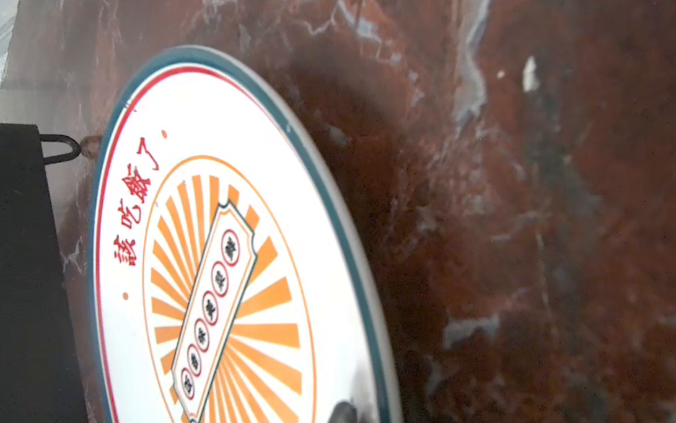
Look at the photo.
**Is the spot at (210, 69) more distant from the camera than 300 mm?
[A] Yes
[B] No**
B

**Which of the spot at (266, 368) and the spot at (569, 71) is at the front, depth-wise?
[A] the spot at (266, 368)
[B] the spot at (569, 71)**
B

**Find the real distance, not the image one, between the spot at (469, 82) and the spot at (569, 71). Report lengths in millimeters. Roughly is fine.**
19 mm

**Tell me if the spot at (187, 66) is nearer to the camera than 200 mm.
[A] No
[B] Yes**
B

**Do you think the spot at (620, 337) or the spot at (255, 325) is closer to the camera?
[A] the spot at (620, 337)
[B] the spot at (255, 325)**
A

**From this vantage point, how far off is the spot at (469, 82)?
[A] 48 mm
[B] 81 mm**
B

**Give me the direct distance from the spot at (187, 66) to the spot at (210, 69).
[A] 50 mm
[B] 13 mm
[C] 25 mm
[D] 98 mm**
B

